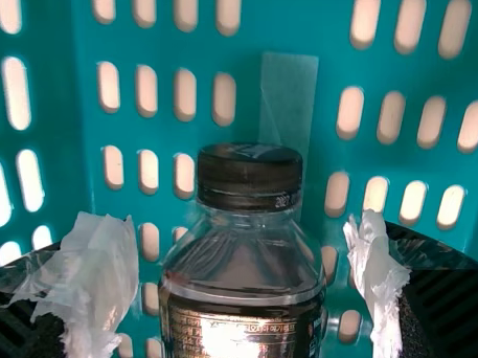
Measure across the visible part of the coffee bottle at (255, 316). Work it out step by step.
True span ≈ 6.3 cm
Endpoints: (160, 316), (324, 316)
Span in the image = 324 - 160 = 164 px
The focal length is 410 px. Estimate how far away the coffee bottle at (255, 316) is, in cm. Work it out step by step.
Depth = focal length · true span / span in the image = 410 · 6.3 / 164 = 15.8 cm
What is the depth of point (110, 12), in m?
0.172
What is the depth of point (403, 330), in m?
0.095
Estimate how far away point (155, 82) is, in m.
0.183
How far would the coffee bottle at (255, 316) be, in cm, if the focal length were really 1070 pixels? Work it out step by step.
Depth = focal length · true span / span in the image = 1070 · 6.3 / 164 = 41.1 cm
